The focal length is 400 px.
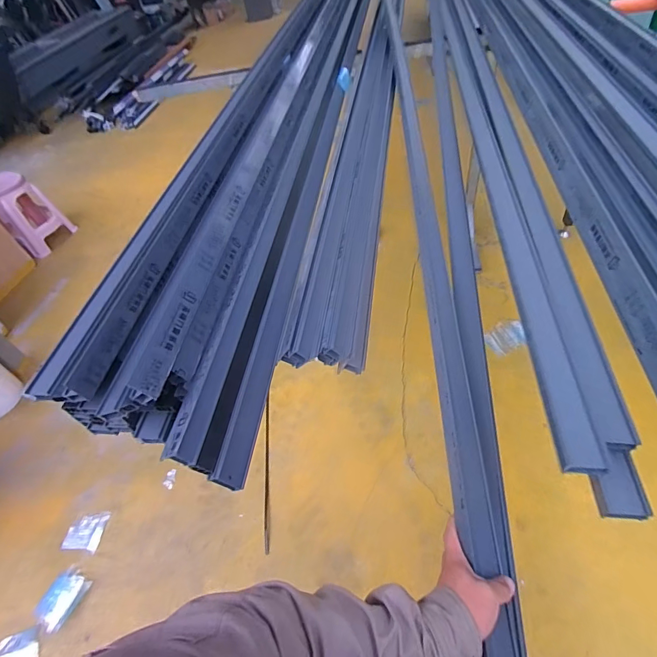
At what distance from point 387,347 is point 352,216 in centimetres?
120.0

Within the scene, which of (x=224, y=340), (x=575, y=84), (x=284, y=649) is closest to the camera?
(x=284, y=649)

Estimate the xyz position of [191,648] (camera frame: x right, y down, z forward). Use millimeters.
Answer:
(-96, 224, 282)

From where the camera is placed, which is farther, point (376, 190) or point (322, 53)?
point (322, 53)

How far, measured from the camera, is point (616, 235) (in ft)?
2.09

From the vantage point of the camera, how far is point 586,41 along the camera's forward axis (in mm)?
1334

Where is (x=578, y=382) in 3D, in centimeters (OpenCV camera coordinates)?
(32.9, 7.1, 53.0)

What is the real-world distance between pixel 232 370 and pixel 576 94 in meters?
1.14

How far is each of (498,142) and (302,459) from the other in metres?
1.35

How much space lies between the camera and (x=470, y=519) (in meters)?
0.54

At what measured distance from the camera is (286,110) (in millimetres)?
1122

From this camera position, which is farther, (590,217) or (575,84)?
(575,84)

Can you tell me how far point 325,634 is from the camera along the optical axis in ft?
1.26

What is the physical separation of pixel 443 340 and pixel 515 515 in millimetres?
1054

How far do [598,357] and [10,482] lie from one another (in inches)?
87.69

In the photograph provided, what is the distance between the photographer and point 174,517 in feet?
5.03

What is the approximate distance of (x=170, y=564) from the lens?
4.568ft

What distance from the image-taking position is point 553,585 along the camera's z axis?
49.71 inches

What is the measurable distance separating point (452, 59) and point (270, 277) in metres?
1.34

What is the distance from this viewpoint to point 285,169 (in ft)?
3.23

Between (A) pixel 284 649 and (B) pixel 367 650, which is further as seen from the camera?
(B) pixel 367 650

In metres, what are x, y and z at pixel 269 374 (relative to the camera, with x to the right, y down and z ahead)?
(-0.099, 0.076, 0.673)

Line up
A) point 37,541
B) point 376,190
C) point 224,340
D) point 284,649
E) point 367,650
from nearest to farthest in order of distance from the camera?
point 284,649, point 367,650, point 224,340, point 376,190, point 37,541
